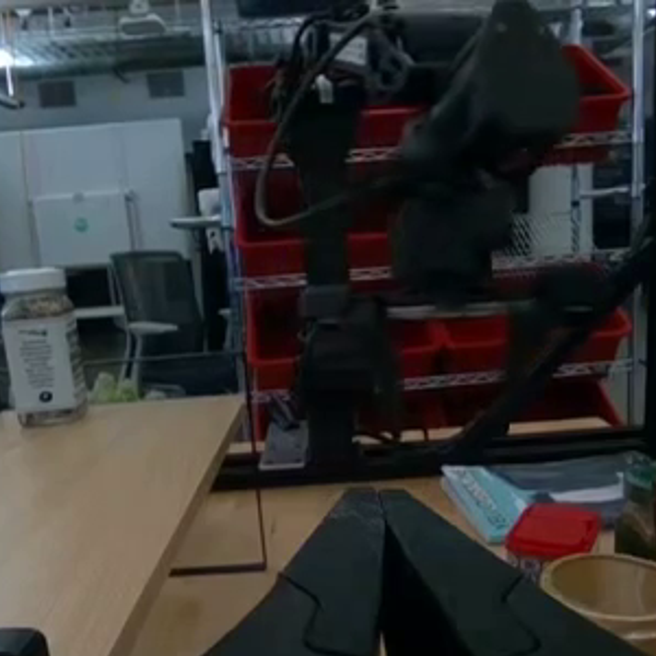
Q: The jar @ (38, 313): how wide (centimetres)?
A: 4.7 cm
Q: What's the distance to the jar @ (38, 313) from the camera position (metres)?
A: 0.475 m
